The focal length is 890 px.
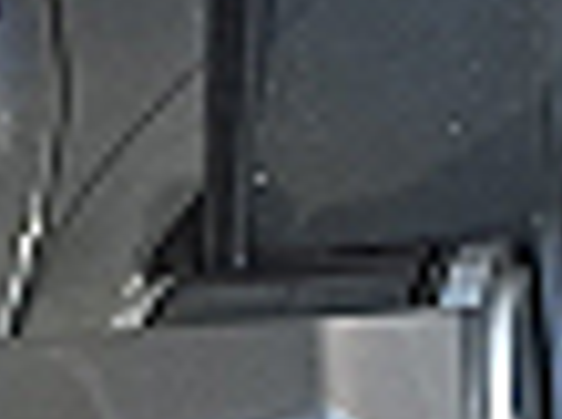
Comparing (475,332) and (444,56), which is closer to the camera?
(475,332)

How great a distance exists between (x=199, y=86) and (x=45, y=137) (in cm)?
10.0

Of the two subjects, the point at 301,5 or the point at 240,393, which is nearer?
the point at 240,393

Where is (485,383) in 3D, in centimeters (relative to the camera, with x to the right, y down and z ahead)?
(7.4, 6.3, 31.7)

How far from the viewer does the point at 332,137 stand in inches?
19.80

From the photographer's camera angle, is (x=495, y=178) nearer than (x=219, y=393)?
No

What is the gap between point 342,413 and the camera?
0.831 feet

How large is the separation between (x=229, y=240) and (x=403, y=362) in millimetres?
239

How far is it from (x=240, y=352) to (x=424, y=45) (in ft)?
1.012

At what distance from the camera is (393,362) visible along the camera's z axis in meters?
0.276

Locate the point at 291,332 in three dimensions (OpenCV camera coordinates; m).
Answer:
(0.003, 0.033, 0.241)

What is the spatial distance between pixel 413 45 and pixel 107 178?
0.188 meters

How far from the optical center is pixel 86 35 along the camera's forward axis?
22.39 inches

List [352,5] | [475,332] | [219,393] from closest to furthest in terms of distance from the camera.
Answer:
[219,393] < [475,332] < [352,5]

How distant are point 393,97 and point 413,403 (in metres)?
0.243

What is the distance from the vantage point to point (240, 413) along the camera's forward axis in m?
0.218

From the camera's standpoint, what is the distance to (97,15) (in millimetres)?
568

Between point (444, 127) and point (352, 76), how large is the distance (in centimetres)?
6.7

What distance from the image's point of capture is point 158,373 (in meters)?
0.197

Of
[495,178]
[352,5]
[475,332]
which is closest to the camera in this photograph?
[475,332]

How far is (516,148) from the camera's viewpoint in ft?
1.467

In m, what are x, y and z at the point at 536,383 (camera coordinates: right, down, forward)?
(0.101, 0.069, 0.343)

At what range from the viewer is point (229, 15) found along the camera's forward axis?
0.540 metres
